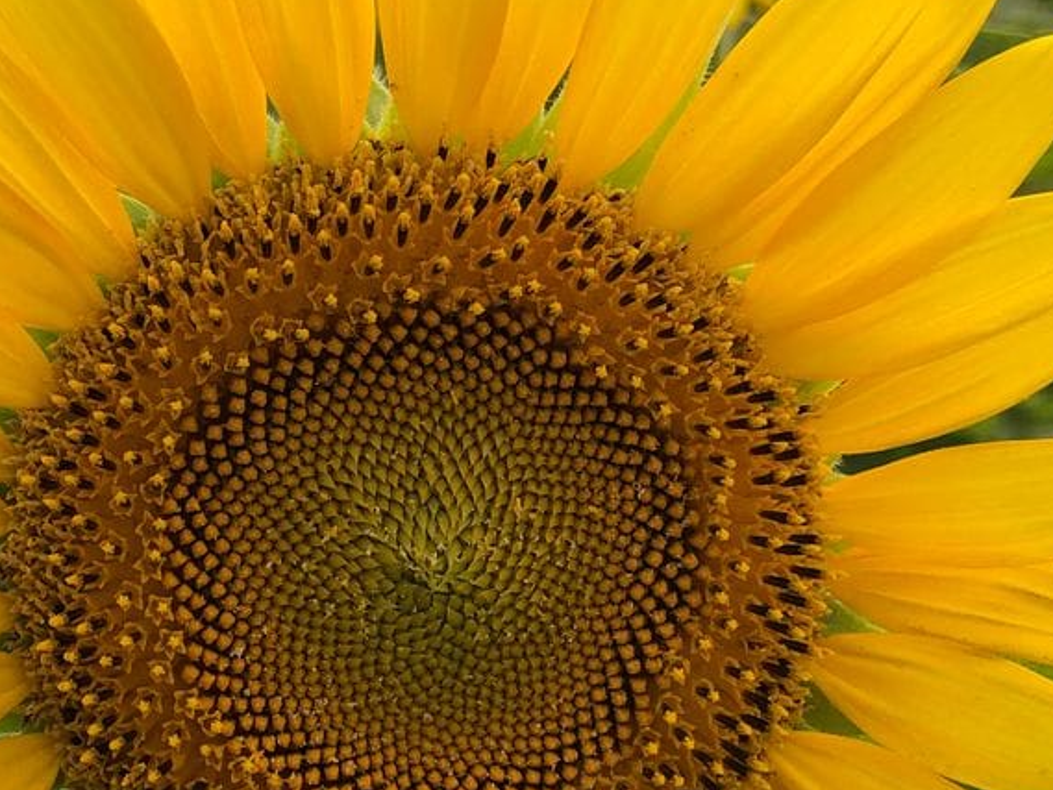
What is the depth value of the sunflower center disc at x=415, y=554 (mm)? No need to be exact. ~383 mm
